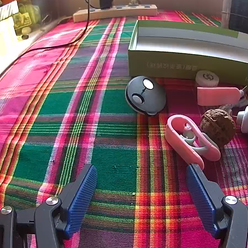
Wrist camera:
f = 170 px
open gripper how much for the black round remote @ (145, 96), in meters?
About 0.041 m.
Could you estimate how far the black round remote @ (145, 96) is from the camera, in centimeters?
About 15.5 cm.
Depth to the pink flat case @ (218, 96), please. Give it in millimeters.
About 152 mm.
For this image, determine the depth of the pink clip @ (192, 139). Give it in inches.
About 4.9 in.
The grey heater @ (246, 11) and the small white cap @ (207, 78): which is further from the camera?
The grey heater.
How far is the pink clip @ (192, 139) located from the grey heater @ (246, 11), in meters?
About 0.359 m.
